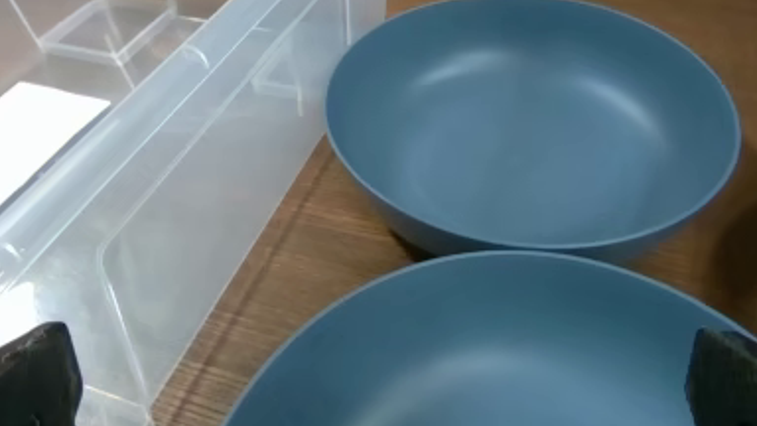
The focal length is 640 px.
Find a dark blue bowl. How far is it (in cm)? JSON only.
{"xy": [535, 123], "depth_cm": 37.7}
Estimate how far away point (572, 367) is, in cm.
24.7
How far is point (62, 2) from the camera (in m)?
0.459
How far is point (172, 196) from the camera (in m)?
0.220
